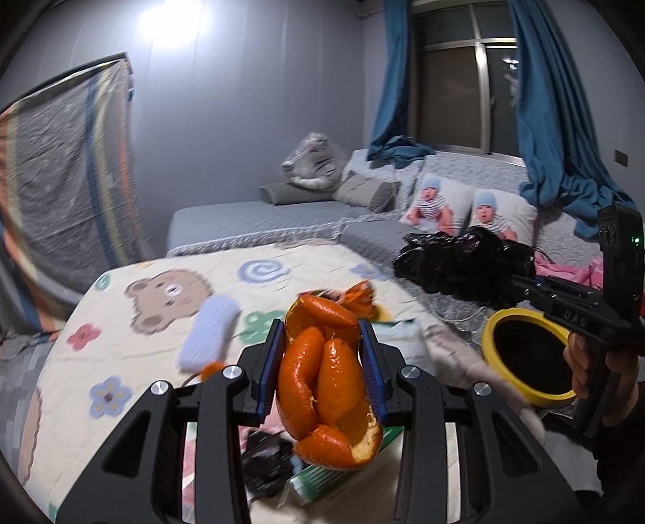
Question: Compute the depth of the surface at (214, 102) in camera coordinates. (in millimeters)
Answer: Approximately 1556 millimeters.

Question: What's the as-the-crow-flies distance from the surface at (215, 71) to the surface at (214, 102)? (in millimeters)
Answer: Approximately 291 millimeters.

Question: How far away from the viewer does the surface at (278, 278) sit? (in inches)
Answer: Approximately 20.2 inches.

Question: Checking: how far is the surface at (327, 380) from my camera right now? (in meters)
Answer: Approximately 0.086 meters.

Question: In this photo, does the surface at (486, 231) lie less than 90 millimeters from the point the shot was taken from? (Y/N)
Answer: N.

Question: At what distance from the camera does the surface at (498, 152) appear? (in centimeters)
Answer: Approximately 146.7 centimeters.

